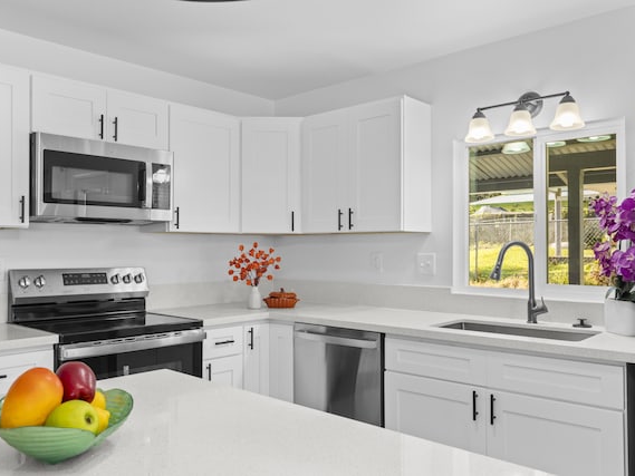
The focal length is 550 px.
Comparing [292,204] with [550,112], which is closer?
[550,112]

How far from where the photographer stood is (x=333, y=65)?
3.53 metres

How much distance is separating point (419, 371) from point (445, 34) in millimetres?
1809

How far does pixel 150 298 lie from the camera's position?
11.5 feet

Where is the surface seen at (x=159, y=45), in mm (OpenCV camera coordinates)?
(-913, -1112, 3169)

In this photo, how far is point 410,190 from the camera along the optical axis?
10.7 ft

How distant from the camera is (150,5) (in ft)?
8.64

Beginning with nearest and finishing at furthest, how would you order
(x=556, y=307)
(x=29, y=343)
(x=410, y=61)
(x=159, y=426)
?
1. (x=159, y=426)
2. (x=29, y=343)
3. (x=556, y=307)
4. (x=410, y=61)

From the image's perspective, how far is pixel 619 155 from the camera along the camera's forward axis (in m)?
2.74

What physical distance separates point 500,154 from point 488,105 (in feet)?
0.95

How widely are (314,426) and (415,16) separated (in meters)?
2.27

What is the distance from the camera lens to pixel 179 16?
2770 mm

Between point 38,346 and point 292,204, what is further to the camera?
point 292,204

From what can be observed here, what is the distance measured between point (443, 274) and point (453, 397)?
967mm

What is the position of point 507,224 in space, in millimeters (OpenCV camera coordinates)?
(1083, -77, 3192)

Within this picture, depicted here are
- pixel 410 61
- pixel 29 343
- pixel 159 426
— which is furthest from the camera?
pixel 410 61

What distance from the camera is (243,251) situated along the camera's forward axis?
4121 millimetres

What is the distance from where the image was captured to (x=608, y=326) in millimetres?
2520

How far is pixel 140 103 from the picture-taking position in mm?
3135

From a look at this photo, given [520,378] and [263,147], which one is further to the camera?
[263,147]

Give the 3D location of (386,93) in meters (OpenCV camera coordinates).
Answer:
(0.46, -0.96, 3.67)

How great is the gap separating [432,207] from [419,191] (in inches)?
6.4

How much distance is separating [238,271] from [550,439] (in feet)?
7.89
